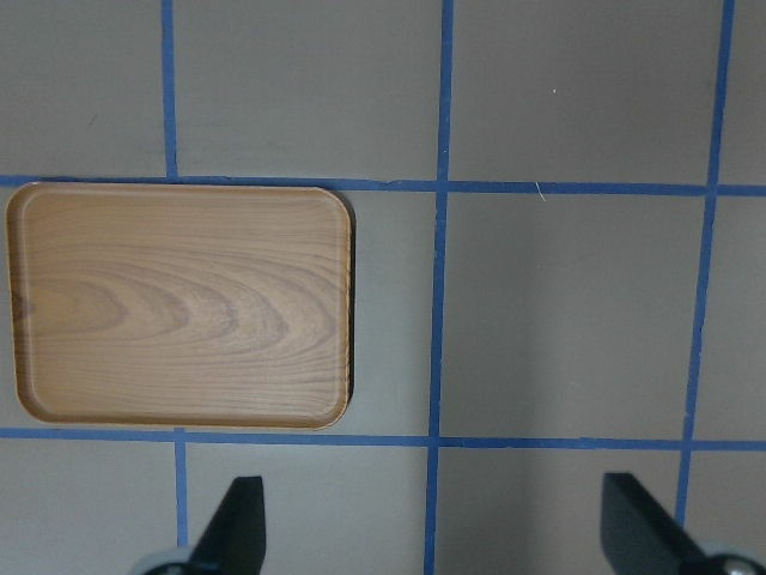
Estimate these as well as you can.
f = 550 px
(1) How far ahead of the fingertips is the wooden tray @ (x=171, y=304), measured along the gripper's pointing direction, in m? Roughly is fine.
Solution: 0.36 m
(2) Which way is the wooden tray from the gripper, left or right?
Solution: Left
